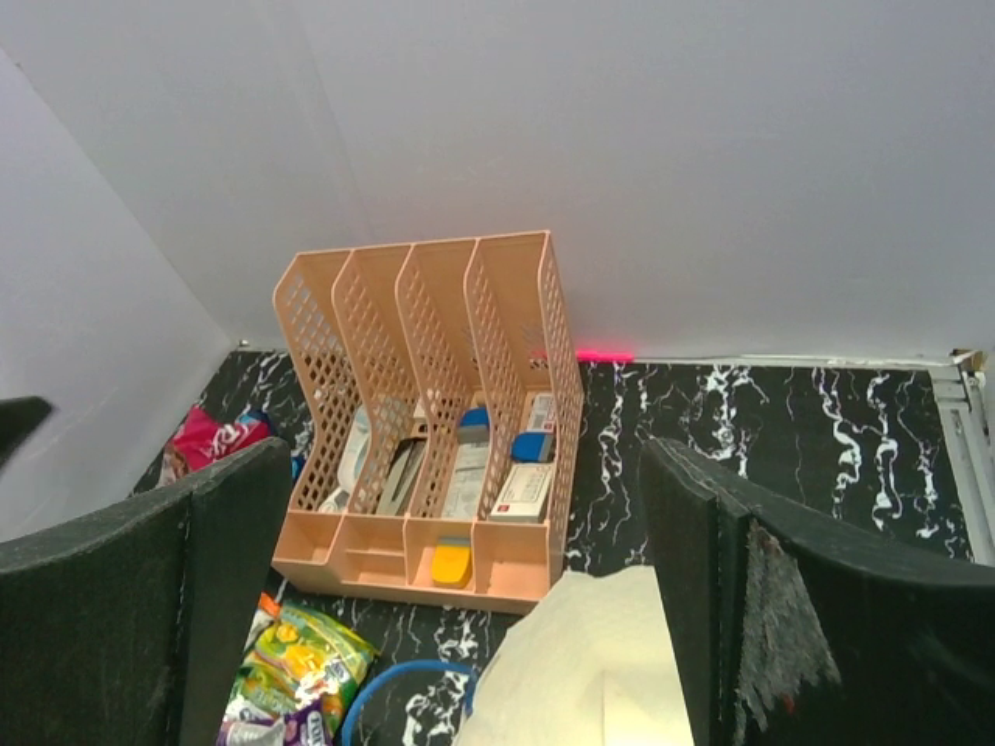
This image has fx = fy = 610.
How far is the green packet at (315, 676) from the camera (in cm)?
67.7
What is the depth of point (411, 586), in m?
0.679
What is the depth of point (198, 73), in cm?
75.2
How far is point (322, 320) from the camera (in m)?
0.805
